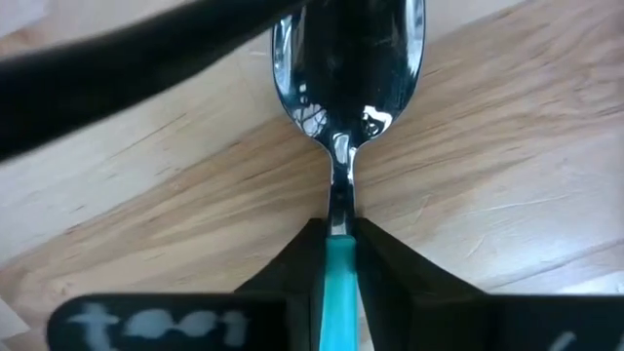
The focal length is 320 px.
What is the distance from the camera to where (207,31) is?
0.082 metres

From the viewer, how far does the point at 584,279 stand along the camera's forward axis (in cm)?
12.4

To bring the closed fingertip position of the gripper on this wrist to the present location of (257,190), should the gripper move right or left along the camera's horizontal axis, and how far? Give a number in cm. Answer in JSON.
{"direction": "left", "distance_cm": 2.8}

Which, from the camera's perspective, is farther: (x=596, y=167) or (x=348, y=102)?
(x=596, y=167)

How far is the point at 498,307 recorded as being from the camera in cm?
3.7

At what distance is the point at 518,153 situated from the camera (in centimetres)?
10.1

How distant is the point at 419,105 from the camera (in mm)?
93

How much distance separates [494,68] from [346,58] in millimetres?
45

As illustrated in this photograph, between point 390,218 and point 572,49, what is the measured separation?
7.2 centimetres

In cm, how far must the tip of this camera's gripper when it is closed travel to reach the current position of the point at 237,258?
3.8

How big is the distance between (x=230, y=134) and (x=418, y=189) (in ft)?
0.205

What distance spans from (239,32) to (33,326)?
0.432 ft

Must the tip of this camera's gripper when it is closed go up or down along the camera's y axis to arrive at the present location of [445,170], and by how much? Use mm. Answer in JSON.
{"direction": "up", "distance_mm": 22}

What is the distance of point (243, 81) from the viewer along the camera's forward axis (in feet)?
0.289

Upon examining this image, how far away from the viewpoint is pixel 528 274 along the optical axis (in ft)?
0.397

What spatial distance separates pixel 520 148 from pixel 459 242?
0.038 meters

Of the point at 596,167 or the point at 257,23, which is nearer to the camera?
the point at 257,23

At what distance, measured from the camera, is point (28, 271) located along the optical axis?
108mm

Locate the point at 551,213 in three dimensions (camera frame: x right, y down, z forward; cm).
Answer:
(8.4, 1.2, 11.1)

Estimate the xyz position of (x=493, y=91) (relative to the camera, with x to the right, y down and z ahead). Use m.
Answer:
(0.053, -0.026, 0.093)

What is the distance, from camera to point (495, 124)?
0.318 ft

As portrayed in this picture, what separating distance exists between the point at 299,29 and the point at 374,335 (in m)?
0.082

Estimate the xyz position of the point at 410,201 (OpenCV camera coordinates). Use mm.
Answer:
(32, 8, 106)

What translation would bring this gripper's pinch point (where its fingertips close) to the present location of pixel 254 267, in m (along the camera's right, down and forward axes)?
(-0.031, 0.013, 0.003)
